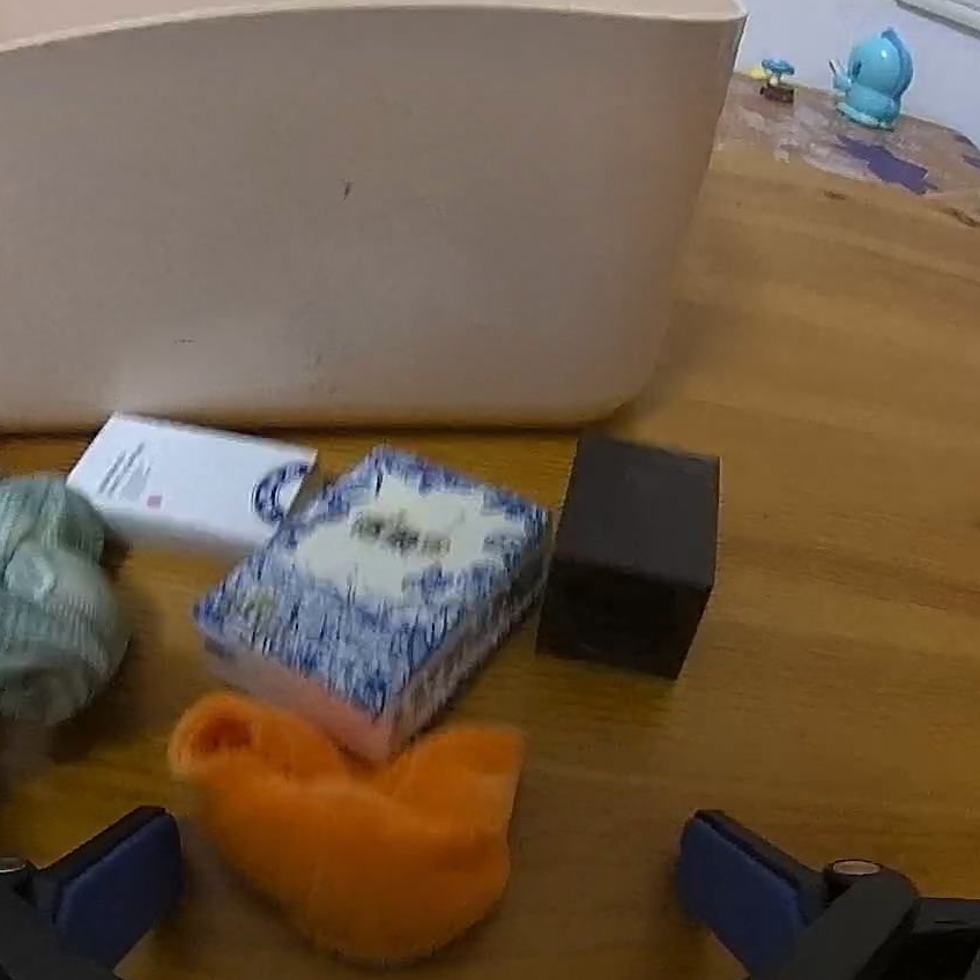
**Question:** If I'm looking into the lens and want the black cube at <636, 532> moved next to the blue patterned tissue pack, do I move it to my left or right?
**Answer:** right

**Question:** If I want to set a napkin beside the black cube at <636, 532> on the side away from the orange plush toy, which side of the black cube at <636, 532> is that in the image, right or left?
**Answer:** right

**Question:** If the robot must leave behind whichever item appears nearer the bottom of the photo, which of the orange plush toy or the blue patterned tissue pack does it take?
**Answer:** the blue patterned tissue pack

